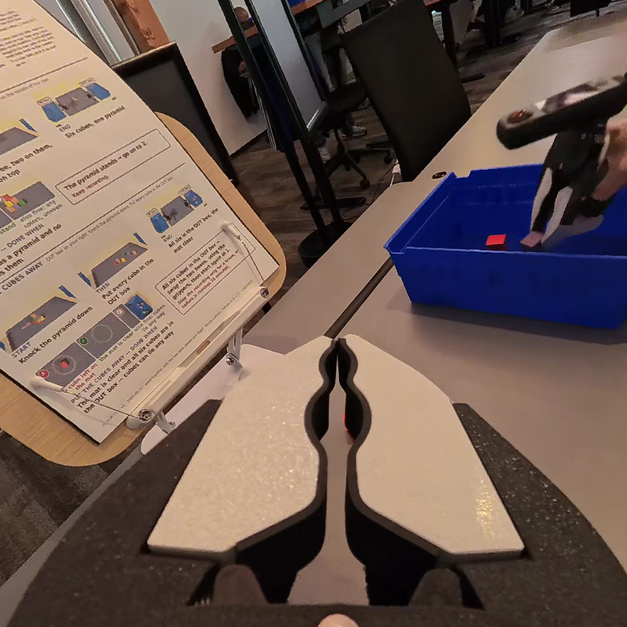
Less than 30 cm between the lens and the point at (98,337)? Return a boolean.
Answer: false
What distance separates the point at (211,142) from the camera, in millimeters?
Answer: 1048 mm
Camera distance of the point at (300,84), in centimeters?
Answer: 101.8 cm
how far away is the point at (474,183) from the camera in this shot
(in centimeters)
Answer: 62.2 cm
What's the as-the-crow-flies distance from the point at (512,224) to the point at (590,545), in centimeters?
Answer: 64.1 cm
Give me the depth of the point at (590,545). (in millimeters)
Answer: 57 mm
